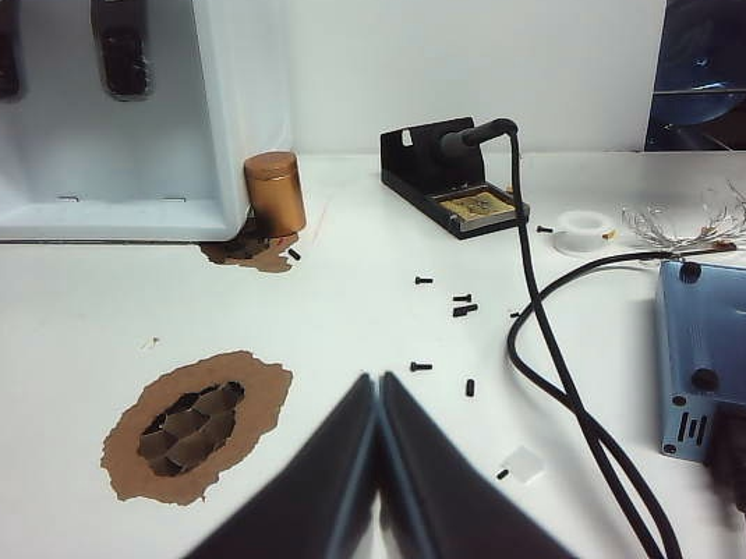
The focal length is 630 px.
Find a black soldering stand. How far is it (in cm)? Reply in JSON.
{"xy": [449, 181], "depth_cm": 61.6}
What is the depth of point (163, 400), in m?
0.376
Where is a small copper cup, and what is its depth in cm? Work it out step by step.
Location: (276, 193)
Opposite edges: (268, 152), (280, 236)
Size in pixels = √((280 − 268)² + (236 − 152)²) = 85 px
Real size ≈ 7.7 cm
Distance = focal length × real size / size in pixels = 630 × 7.7 / 85 = 57.1 cm
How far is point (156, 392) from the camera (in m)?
0.383
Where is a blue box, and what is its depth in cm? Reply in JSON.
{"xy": [734, 357], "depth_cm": 33.7}
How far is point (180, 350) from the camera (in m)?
0.423
